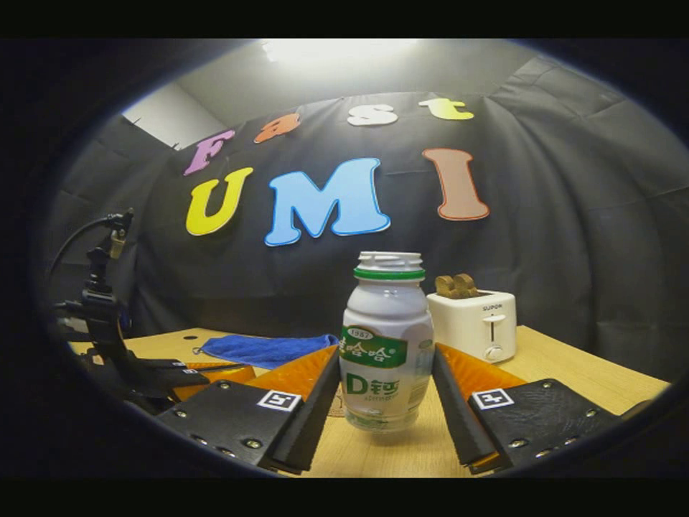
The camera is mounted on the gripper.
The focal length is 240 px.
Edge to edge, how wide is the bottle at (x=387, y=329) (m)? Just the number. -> 0.052
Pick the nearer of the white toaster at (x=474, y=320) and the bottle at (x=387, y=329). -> bottle
